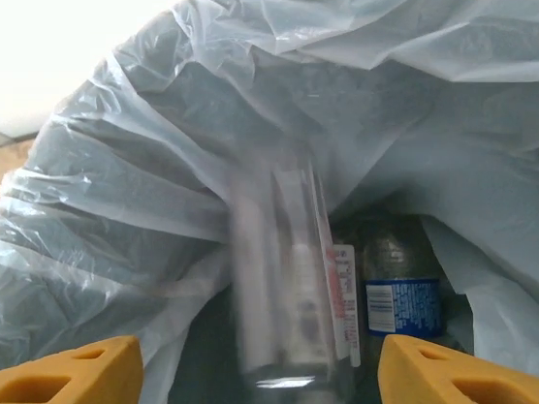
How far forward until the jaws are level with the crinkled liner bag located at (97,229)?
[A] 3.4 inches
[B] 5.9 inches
A
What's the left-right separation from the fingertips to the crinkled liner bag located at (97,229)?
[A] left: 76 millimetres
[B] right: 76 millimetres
A
